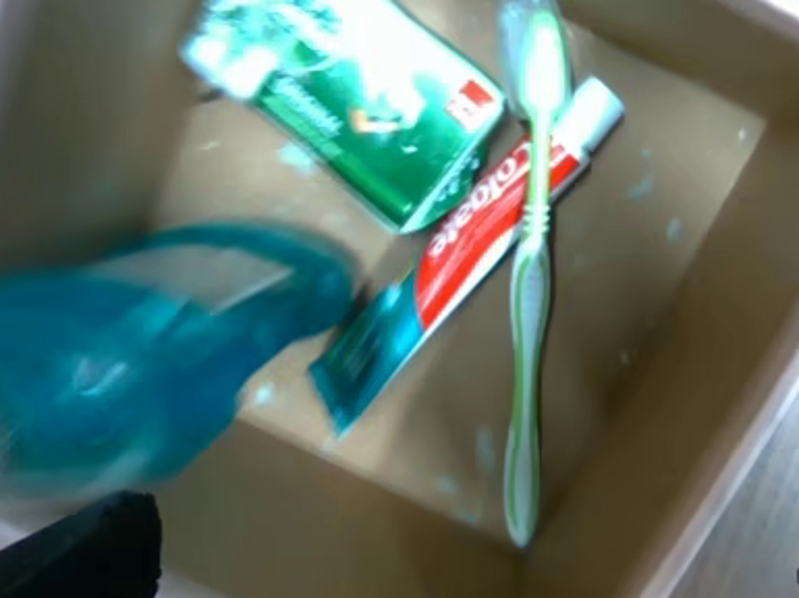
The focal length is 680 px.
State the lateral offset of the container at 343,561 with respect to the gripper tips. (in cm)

The lateral offset of the container at 343,561 from the gripper fingertips is 4.0 cm to the left.

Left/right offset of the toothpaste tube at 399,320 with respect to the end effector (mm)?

The side offset from the fingertips to the toothpaste tube at 399,320 works out to 26 mm to the left.

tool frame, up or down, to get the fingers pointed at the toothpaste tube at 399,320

In gripper coordinates, pointing straight at the toothpaste tube at 399,320 requires the gripper to move down.

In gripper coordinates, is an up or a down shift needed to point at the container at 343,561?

In the gripper's own frame, pointing straight at the container at 343,561 requires the gripper to move down.

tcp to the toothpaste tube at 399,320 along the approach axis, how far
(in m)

Moving straight along its axis, the tool tip reaches the level of the toothpaste tube at 399,320 after 0.128 m.

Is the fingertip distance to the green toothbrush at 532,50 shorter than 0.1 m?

no

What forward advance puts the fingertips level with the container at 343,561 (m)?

In the gripper's forward direction, the gap from the tips to the container at 343,561 measures 0.078 m.

